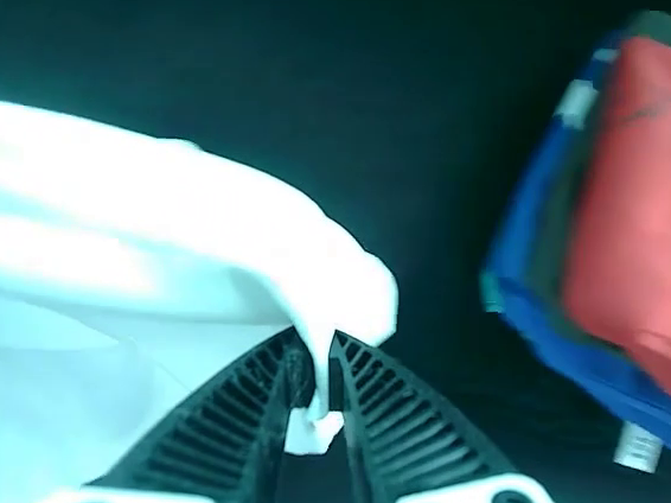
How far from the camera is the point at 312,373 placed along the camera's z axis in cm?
13.0

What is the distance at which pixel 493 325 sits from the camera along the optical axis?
244mm

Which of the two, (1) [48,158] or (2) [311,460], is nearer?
(1) [48,158]

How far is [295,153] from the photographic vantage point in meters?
0.239

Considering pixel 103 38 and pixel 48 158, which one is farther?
pixel 103 38

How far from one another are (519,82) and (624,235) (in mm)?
124

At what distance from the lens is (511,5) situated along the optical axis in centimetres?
26.3

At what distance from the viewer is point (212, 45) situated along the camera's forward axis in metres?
0.239

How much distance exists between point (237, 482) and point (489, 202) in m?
0.197

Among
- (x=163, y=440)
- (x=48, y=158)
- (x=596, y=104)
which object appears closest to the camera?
(x=163, y=440)

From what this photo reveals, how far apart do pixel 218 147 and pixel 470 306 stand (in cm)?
13.3

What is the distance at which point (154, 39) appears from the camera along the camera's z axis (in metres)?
0.235

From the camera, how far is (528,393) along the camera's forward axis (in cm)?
24.4

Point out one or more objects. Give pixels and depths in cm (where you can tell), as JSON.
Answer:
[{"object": "red shirt", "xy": [653, 234], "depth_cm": 16.1}, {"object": "white shirt", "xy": [120, 247]}]

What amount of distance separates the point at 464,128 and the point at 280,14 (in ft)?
0.324

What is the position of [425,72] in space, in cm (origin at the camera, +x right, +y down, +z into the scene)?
(4.2, -8.4, 25.2)

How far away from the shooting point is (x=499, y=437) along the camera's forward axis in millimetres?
240

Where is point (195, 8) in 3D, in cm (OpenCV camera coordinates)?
(-6.1, -10.6, 23.9)
